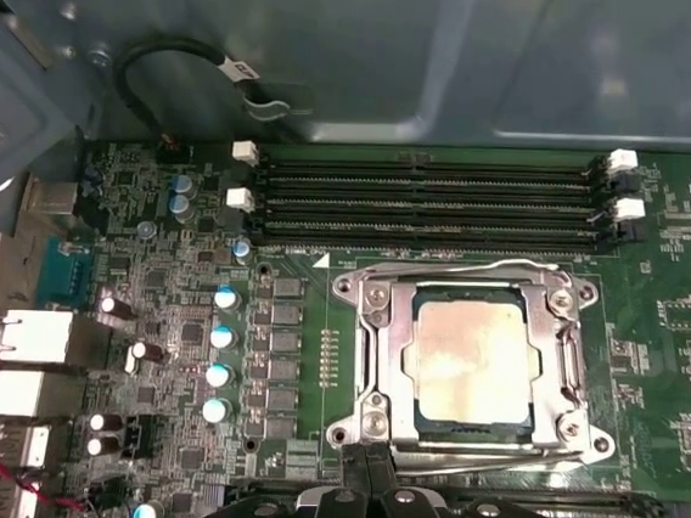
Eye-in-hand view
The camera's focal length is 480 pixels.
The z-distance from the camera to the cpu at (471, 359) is 0.173 metres.
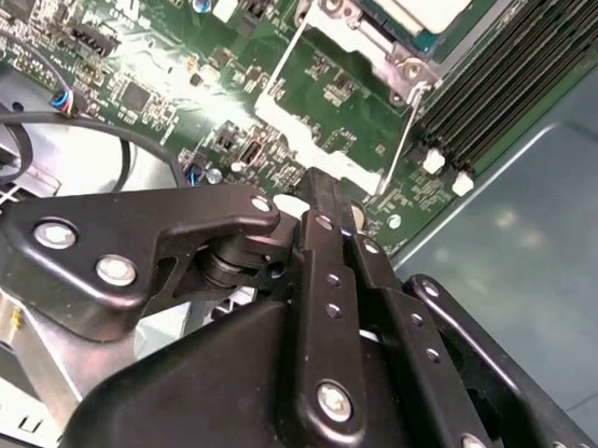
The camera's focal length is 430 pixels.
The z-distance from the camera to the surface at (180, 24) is 0.184 metres.
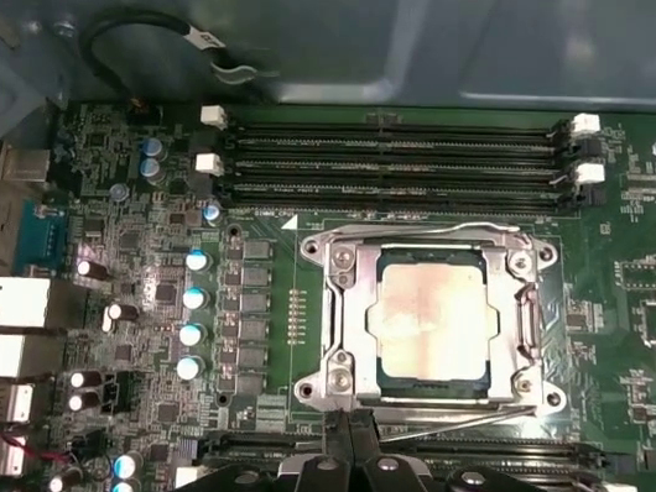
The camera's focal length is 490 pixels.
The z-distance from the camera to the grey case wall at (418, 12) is 0.155 metres.
